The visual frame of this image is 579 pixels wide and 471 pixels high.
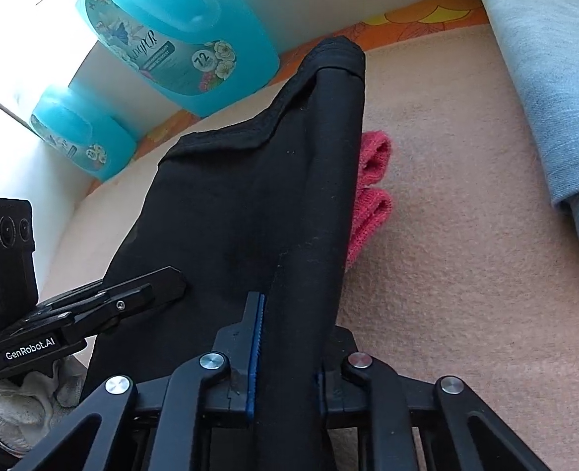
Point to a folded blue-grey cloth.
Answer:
(575, 84)

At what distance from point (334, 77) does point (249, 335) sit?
0.302ft

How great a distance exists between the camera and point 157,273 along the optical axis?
150mm

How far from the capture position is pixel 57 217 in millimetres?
614

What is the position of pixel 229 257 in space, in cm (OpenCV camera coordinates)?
(-3.0, 1.1, 14.9)

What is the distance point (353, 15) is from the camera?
25.5cm

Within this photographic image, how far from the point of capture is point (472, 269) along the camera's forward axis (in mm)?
110

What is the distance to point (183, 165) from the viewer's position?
18.5 cm

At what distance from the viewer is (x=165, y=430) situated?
0.050 meters

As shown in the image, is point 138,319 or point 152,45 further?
point 152,45

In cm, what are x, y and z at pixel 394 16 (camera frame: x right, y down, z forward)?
(10.5, -21.1, 22.9)

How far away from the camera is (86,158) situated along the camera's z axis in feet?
1.561

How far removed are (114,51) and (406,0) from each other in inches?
12.66

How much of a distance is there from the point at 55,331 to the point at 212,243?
95 mm

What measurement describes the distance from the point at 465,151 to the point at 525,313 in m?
0.085

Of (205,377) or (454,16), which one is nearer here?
(205,377)

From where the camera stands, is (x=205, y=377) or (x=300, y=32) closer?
(x=205, y=377)

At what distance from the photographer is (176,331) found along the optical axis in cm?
14.4

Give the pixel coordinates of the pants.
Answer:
(247, 188)
